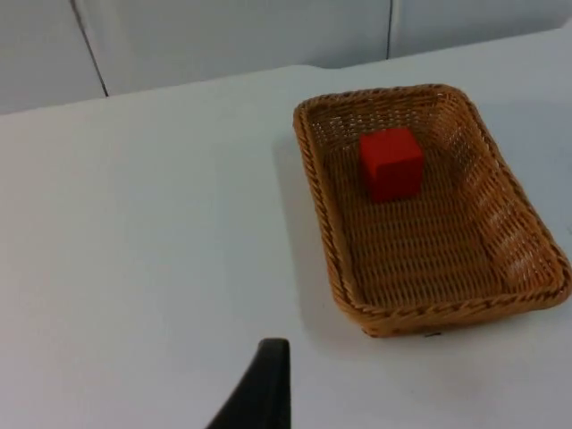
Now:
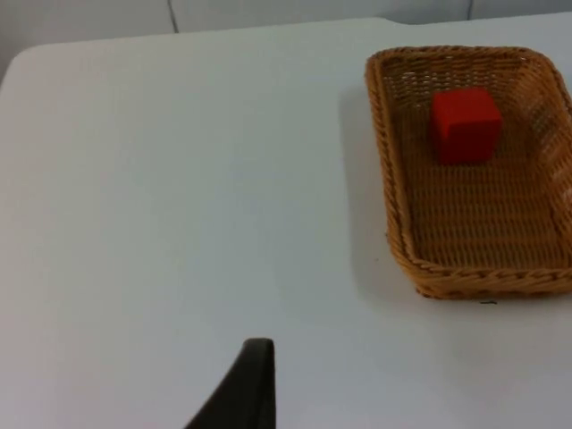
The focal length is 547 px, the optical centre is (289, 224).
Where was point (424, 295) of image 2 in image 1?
[372, 335]
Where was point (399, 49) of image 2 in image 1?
[323, 97]
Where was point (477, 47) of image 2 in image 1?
[396, 88]
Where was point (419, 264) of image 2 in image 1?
[361, 309]
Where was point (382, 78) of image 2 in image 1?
[310, 125]
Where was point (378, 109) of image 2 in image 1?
[308, 157]
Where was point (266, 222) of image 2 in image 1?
[211, 278]
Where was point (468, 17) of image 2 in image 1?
[387, 56]
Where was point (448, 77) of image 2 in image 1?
[372, 118]
